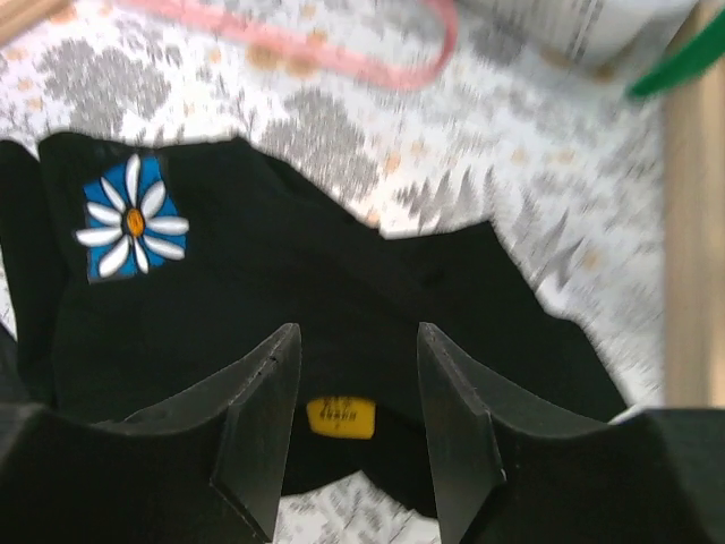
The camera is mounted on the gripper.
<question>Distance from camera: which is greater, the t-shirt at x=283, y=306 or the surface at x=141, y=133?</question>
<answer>the surface at x=141, y=133</answer>
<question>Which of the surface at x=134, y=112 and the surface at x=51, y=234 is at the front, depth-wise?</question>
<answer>the surface at x=51, y=234</answer>
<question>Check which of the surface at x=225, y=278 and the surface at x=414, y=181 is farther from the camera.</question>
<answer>the surface at x=414, y=181</answer>
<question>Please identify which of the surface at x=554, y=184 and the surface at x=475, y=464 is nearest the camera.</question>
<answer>the surface at x=475, y=464</answer>
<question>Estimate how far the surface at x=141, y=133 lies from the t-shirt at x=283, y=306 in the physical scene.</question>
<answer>10.7 inches</answer>
